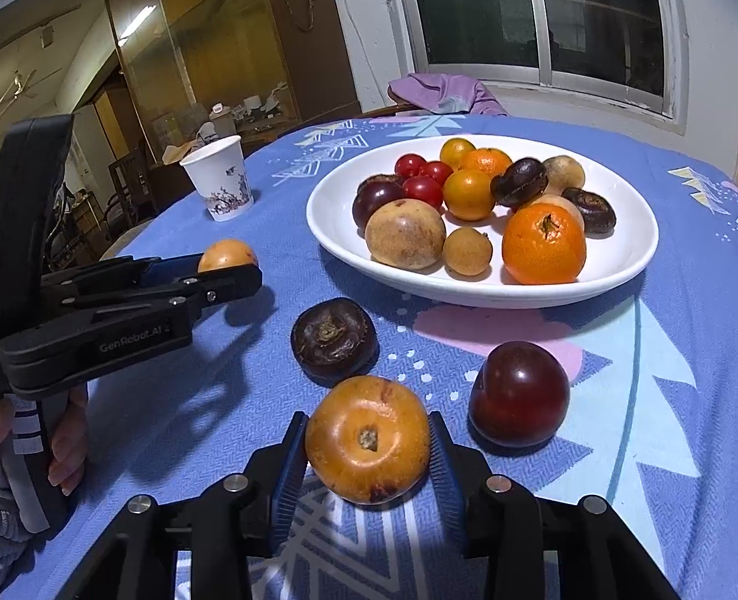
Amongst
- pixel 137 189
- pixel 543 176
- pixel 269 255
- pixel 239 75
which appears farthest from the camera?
pixel 137 189

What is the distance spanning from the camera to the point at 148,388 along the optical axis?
0.179 metres

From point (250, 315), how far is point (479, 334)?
0.143 meters

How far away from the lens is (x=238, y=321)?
0.209 m

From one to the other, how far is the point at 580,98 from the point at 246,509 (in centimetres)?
145.2

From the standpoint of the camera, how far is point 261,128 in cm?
115.0

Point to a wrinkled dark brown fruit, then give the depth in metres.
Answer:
(333,338), 0.154 metres

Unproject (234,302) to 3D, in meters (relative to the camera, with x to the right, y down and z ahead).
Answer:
(-0.096, 0.000, 0.225)

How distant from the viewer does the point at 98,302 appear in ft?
0.354

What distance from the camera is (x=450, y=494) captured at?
0.249ft

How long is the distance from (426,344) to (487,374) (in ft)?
0.179

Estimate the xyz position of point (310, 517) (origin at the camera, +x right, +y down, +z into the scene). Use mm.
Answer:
(-24, 85, 110)

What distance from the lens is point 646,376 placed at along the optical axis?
12.2cm

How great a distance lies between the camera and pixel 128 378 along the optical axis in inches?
7.43

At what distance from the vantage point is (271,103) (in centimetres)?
132.9

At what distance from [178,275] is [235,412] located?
0.311 ft

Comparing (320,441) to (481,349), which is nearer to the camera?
(320,441)

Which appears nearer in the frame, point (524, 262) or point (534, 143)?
point (524, 262)

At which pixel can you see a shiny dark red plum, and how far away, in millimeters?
(519,395), 103 millimeters
